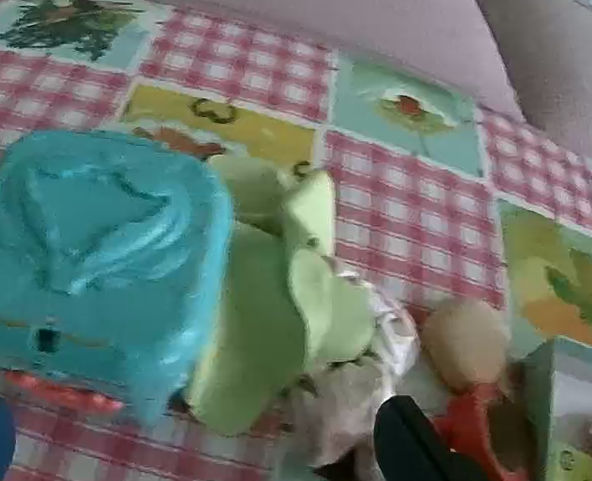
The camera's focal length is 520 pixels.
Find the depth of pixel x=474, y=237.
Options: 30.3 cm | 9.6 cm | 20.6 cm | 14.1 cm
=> 30.3 cm
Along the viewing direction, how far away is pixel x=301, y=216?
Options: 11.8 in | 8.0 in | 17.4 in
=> 8.0 in
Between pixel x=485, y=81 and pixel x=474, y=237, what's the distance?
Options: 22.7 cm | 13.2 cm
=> 22.7 cm
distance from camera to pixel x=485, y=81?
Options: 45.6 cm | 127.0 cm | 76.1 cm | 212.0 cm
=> 45.6 cm
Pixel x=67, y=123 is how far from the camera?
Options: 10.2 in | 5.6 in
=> 10.2 in
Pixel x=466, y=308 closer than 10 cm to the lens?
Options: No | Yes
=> No
